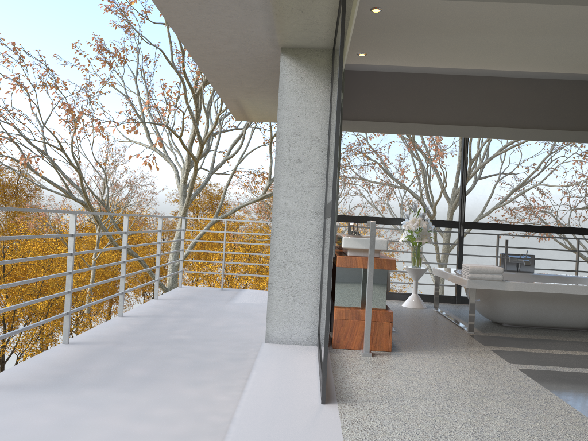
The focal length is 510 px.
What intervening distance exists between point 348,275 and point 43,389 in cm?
221

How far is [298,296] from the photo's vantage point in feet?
13.0

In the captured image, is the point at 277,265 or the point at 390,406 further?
the point at 277,265

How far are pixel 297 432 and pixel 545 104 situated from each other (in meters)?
5.95

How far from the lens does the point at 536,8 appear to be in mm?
4133

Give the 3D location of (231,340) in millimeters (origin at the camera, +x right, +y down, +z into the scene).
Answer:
(-486, 978, 3974)

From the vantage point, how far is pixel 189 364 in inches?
128

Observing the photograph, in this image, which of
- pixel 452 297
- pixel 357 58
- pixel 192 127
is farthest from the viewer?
pixel 192 127

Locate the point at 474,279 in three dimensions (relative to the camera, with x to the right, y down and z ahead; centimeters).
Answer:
(169, 60, 477)

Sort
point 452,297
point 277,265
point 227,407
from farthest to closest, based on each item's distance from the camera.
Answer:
point 452,297 → point 277,265 → point 227,407

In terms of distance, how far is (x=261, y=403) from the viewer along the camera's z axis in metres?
2.63

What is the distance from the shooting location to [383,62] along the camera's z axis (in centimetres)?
567

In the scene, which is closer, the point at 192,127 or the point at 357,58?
the point at 357,58

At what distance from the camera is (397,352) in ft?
12.8

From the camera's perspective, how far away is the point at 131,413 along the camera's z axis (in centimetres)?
241

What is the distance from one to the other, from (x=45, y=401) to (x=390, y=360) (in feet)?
7.27

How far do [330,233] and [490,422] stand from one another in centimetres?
123

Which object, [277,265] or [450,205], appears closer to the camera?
[277,265]

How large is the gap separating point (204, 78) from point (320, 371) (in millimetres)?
14176

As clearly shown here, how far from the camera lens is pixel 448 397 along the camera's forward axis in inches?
114

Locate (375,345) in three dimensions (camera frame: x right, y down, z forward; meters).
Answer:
(0.62, 0.99, 3.88)

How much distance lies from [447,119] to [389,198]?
59.6ft

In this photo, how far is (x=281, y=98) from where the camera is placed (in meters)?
3.98
